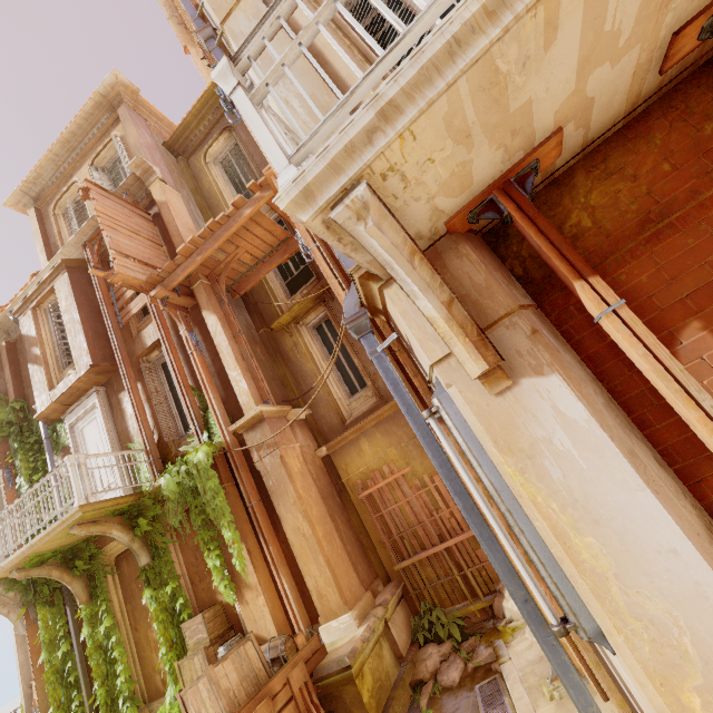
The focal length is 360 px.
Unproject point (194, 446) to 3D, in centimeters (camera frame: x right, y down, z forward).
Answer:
(-394, 218, 866)

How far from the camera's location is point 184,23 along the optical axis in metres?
13.1

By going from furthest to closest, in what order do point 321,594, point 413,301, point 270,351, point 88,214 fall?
1. point 88,214
2. point 270,351
3. point 321,594
4. point 413,301

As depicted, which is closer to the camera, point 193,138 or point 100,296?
point 100,296

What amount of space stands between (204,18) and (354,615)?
9.82m

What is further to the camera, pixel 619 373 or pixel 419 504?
pixel 419 504

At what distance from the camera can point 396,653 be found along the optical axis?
21.1 feet

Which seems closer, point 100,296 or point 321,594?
point 321,594

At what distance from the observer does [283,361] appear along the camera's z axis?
393 inches

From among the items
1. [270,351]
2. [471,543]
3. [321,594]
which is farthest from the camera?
[270,351]

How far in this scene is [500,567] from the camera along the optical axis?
2436 mm

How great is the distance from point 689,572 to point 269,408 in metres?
6.90

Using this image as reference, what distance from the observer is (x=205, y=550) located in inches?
299

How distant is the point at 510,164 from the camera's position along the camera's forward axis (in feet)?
7.21

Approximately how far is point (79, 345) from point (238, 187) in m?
7.04

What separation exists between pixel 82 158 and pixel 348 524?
48.5 feet

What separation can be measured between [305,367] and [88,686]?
30.0ft

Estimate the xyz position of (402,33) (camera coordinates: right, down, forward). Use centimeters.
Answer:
(21, -145, 161)

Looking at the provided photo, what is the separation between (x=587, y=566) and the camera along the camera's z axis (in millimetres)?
1998

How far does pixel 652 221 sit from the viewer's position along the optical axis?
2320 mm

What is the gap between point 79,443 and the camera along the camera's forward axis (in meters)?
10.2

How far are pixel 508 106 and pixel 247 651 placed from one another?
7298 mm

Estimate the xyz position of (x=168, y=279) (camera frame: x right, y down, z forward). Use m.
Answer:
(-4.57, -1.88, 8.67)
